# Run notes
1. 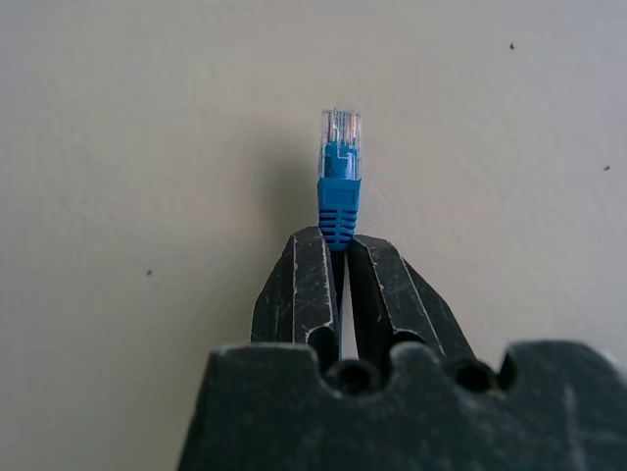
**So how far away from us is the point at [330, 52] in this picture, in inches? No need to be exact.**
5

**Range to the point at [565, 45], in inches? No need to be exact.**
5

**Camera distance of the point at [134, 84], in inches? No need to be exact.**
5

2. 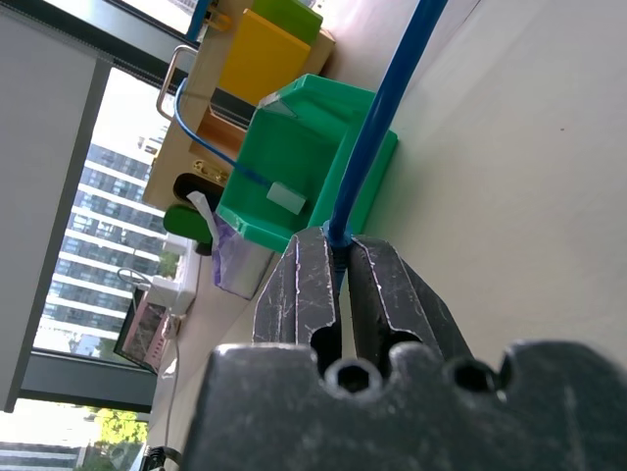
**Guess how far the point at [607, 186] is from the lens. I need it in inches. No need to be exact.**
5

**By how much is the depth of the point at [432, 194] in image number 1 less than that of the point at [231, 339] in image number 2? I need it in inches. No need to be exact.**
13

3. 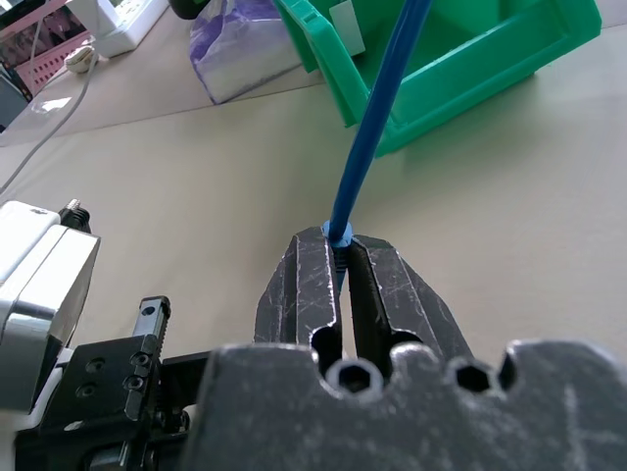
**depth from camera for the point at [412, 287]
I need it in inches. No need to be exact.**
3

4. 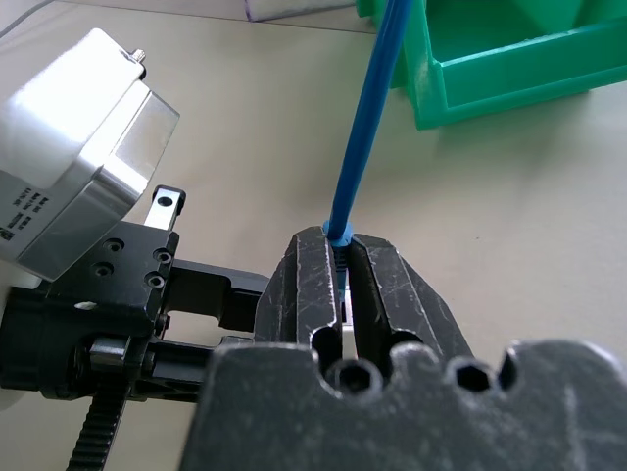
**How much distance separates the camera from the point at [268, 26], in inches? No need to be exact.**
12

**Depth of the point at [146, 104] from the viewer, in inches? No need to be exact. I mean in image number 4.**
4

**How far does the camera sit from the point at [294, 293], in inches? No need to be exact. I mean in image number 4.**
3

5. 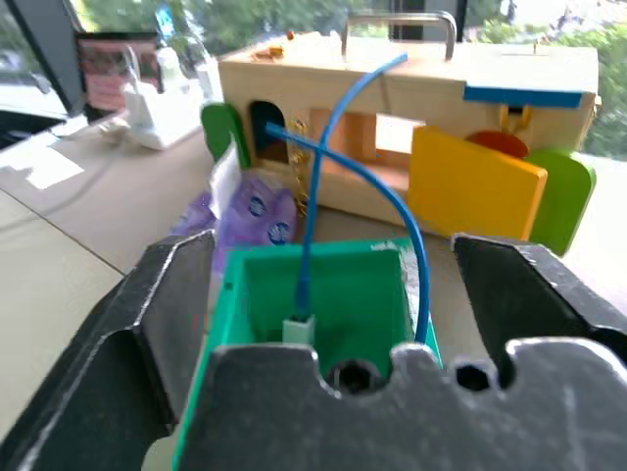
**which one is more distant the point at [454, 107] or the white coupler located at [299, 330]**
point at [454, 107]

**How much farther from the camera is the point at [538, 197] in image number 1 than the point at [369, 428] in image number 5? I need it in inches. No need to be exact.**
3

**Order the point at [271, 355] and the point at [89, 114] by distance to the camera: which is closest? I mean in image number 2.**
point at [271, 355]

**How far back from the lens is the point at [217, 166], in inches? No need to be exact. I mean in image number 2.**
18

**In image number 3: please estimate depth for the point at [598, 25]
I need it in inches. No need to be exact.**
7

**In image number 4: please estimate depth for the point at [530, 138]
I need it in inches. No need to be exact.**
8

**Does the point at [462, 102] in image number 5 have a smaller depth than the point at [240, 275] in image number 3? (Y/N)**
N

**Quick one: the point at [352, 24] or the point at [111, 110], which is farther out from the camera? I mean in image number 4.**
point at [352, 24]

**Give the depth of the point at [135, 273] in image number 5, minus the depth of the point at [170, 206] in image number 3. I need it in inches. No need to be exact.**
-8

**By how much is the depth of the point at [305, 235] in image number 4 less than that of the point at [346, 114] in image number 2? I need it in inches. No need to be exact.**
7

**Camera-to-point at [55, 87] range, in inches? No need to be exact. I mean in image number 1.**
5

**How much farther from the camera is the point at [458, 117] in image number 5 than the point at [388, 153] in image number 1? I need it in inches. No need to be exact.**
6

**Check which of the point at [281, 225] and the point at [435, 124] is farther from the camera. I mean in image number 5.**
point at [281, 225]

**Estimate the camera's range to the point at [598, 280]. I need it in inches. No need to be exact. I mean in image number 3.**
6

